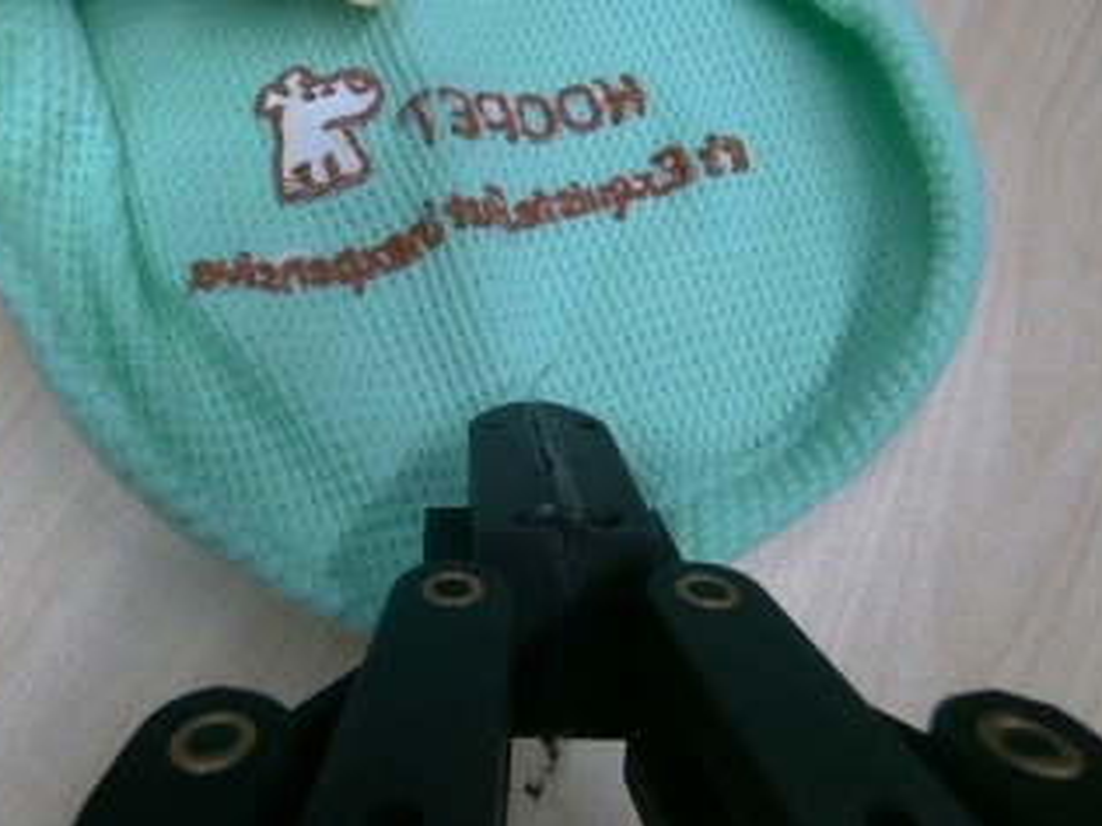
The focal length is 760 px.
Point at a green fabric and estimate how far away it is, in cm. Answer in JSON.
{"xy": [736, 309], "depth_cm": 10.4}
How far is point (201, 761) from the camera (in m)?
0.054
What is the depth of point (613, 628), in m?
0.075
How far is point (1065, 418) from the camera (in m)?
0.125
